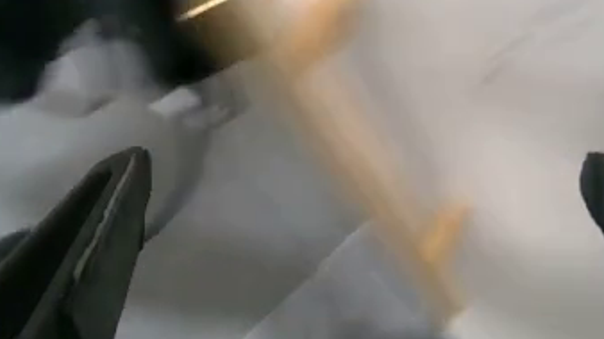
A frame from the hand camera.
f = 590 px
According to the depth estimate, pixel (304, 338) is 36.6 inches from the camera.
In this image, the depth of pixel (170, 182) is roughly 31.7 inches.
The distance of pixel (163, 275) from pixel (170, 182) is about 6.0 inches.
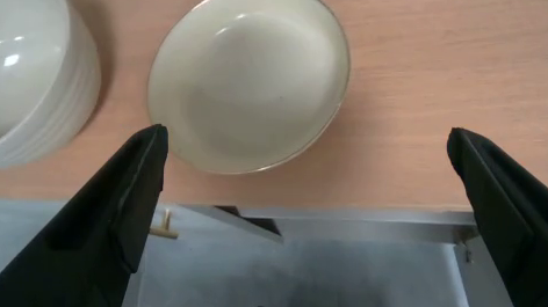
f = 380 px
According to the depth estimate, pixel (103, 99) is 13.2 inches from the camera.
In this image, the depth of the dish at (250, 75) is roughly 12.0 inches.
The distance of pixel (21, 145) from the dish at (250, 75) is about 6.6 inches.
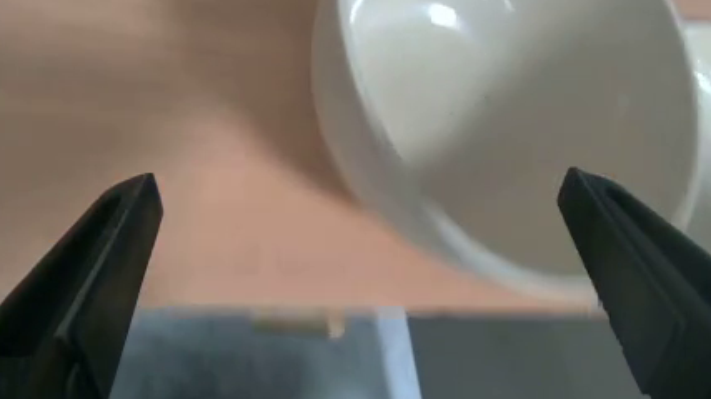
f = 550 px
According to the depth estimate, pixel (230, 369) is 36.1 inches from the camera.
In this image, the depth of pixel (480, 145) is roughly 9.0 inches.
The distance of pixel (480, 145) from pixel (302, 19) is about 3.5 inches.
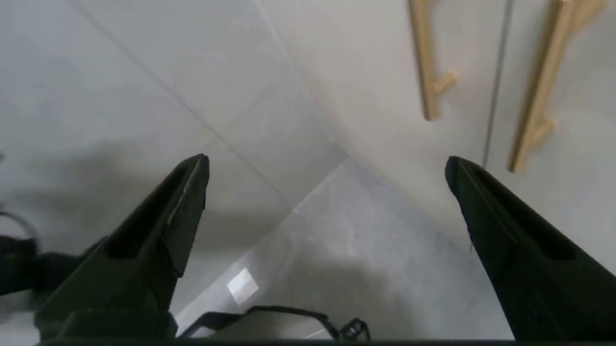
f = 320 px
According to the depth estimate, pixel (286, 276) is 35.9 inches from the camera.
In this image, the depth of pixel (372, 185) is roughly 35.5 inches.
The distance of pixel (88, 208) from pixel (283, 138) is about 16.7 inches.
